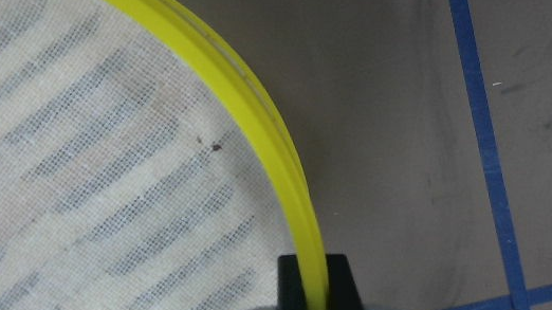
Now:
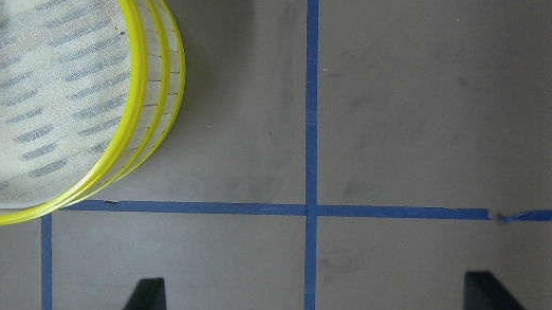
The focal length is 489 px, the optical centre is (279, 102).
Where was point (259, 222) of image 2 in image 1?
out of view
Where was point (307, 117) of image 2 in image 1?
[484, 164]
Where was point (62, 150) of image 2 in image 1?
out of view
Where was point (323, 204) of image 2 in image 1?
[535, 287]
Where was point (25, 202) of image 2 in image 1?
out of view
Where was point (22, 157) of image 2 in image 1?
out of view
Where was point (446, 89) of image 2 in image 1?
out of view
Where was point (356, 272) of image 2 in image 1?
out of view
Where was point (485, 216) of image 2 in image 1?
out of view
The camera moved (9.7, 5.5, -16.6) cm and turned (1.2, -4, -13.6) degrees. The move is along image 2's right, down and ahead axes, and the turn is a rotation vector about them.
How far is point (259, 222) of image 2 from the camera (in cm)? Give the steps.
Match in image 1: out of view, so can't triangulate
Depth ≈ 43.6 cm
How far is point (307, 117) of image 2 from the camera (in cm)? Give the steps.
Match in image 1: (484, 164)
Lens distortion: small
With the camera's turn undone = (484, 164) rotated by (-1.2, 4, 13.6) degrees = (503, 229)
Shift in x = 503 − 307 = 196 px
Pixels from centre = 503 − 279 = 224 px
Depth = (focal length × move right − pixels from centre × move ahead) / shift = (489 × 9.7 − 224 × (-16.6)) / 196 = (4743.3 − (-3718.4)) / 196 = 8461.7 / 196 = 43.2 cm
